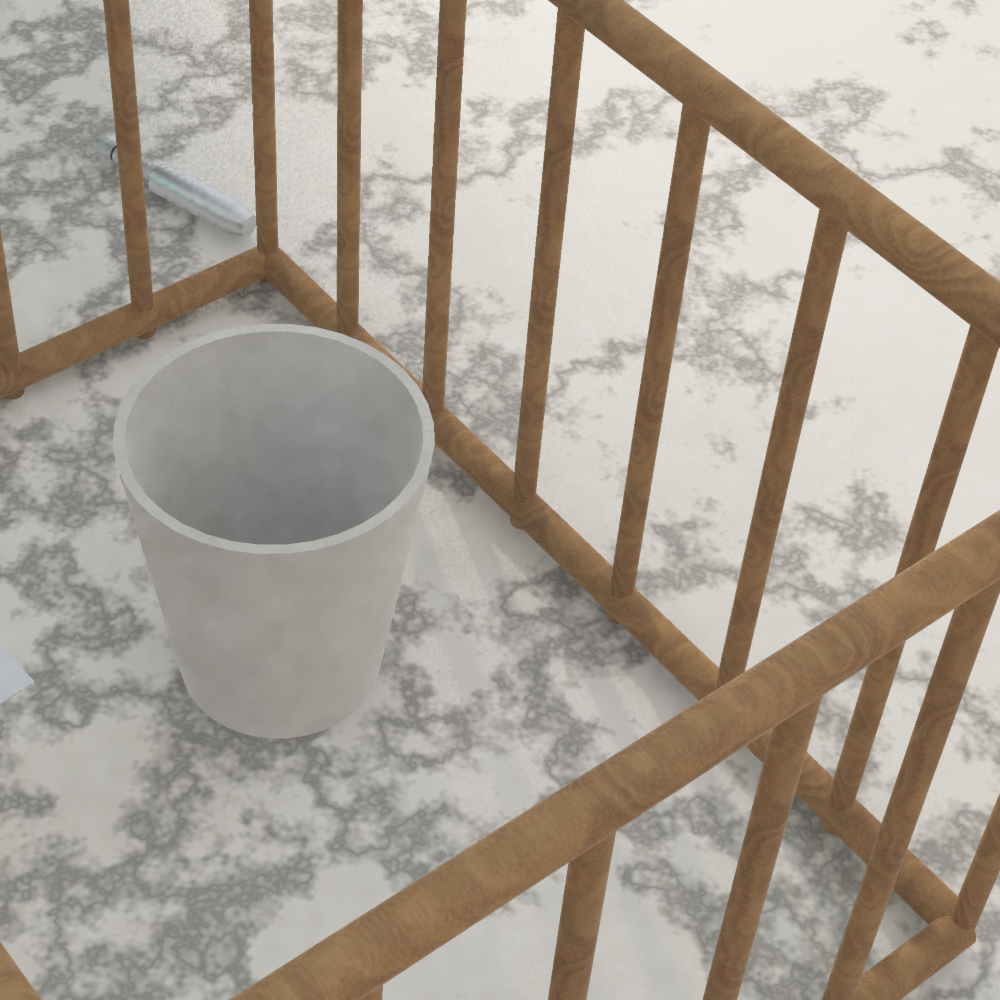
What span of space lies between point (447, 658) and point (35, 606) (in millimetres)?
123

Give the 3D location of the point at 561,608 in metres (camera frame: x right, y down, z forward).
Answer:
(0.018, 0.033, 0.641)

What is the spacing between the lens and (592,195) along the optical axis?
0.773 meters

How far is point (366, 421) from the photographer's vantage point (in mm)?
588

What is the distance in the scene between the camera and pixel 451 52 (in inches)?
22.57

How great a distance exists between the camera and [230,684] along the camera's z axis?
58.1cm

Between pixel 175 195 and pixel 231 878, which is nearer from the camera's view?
pixel 231 878

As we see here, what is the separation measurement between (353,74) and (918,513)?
0.228 m

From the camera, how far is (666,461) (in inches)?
26.98

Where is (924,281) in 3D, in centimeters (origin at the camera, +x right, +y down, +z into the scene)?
(9.1, -4.7, 45.6)

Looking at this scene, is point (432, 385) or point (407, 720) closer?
point (407, 720)

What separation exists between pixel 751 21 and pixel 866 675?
1.275 feet

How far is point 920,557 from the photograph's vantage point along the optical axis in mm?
505

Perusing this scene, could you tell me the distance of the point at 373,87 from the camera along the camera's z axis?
31.84 inches

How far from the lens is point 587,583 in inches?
25.04

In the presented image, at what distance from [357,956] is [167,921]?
241mm

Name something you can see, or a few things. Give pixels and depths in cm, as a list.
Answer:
- plug (190,193): 74.4 cm

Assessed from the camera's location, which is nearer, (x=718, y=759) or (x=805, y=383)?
(x=718, y=759)
